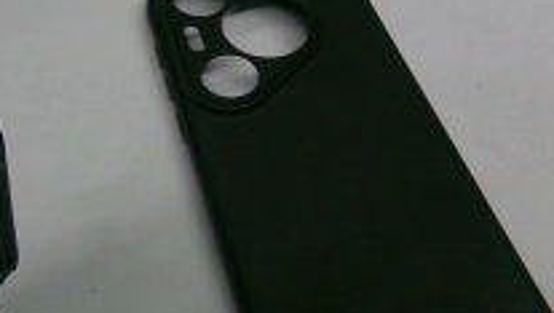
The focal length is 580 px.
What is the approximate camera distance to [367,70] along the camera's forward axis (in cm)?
18.8

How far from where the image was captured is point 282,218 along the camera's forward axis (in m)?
0.16

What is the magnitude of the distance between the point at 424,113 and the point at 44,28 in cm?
13.1

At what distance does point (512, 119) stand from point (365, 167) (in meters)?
0.06

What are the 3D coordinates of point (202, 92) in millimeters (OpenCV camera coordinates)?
(-23, -20, 175)

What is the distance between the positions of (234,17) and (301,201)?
0.247ft

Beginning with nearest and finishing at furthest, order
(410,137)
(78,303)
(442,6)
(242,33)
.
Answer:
(78,303), (410,137), (242,33), (442,6)

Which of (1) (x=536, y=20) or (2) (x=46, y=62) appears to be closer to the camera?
(2) (x=46, y=62)

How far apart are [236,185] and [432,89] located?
0.08 meters

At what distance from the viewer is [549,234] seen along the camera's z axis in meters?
0.18

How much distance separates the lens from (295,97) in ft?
0.59

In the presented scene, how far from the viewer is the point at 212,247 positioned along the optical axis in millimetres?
162

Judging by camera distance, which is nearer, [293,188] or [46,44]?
[293,188]

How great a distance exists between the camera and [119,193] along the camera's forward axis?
0.17 meters

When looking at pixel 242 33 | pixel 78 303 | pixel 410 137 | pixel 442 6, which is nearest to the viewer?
pixel 78 303

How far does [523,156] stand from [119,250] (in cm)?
12.9

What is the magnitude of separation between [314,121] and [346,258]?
0.04 metres

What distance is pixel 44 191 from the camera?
0.543 feet

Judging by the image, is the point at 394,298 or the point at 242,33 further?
the point at 242,33

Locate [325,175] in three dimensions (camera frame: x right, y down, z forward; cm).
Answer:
(1.3, 0.5, 16.7)

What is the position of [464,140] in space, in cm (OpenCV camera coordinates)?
(6.0, -0.5, 19.1)

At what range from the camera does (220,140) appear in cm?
16.9

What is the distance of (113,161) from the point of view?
0.567 ft
